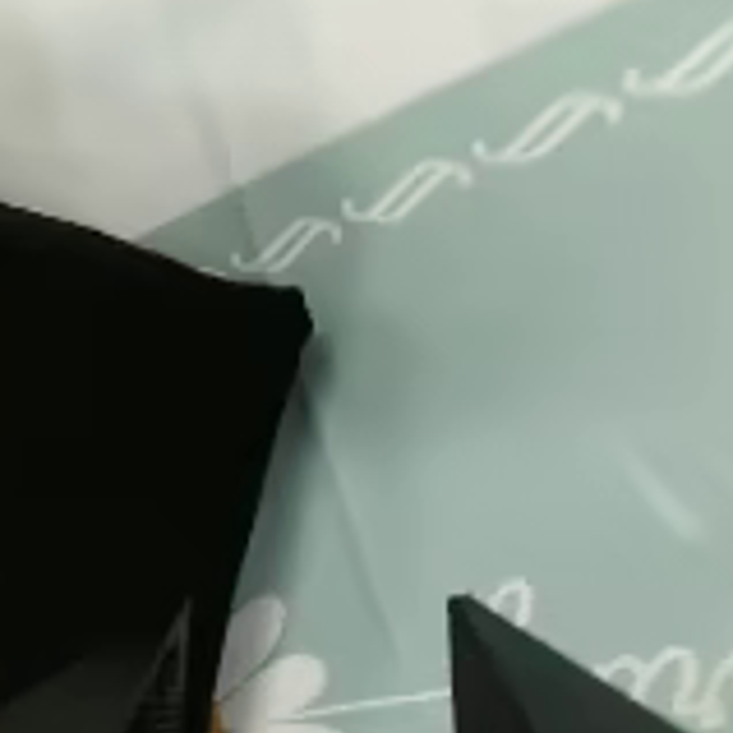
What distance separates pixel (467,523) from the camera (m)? 0.248 metres
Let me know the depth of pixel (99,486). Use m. 0.288 metres
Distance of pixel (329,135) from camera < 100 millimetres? No
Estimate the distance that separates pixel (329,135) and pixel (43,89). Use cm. 9.6 centimetres
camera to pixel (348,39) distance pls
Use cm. 25.4 centimetres
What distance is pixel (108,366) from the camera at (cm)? 28.3 centimetres
